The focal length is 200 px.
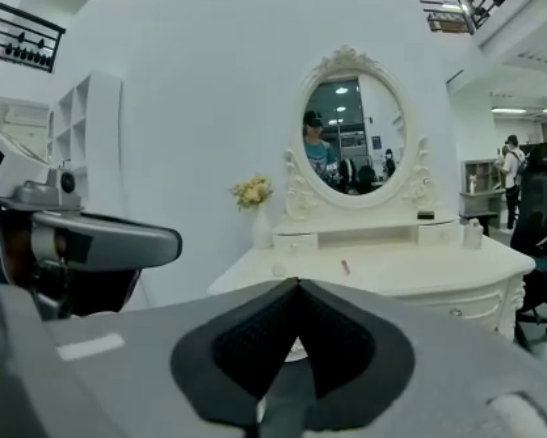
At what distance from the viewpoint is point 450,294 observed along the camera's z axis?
0.378m

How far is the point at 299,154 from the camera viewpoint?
79.8 cm

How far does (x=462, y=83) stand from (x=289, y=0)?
108.70 inches

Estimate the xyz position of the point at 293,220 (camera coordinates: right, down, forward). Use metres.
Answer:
(0.086, 0.010, 0.875)

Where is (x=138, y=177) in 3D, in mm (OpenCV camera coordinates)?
(-888, -238, 1169)

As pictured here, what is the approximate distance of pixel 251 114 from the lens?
840 millimetres

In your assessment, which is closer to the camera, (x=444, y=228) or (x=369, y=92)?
(x=444, y=228)

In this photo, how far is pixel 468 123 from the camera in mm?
1685

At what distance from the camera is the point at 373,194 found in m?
0.749

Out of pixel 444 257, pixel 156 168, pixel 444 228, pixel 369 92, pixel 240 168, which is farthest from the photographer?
pixel 156 168

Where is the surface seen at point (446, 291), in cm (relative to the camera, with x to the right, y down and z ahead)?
(41.3, 19.9, 37.8)

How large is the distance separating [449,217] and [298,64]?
2.963 feet

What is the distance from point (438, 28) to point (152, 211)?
3850 millimetres

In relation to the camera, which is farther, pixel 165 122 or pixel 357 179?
pixel 165 122

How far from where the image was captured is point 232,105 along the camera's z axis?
85.8 centimetres

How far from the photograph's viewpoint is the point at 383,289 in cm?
45.0

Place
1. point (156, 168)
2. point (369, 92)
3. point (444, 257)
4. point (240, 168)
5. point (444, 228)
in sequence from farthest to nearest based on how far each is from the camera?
point (156, 168)
point (240, 168)
point (369, 92)
point (444, 228)
point (444, 257)

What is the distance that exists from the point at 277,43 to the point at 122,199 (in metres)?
1.379

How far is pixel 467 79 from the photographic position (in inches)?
58.24

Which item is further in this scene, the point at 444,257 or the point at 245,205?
the point at 245,205

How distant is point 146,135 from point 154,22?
869 millimetres

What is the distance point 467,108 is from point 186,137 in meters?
3.285

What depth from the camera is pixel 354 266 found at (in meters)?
0.590
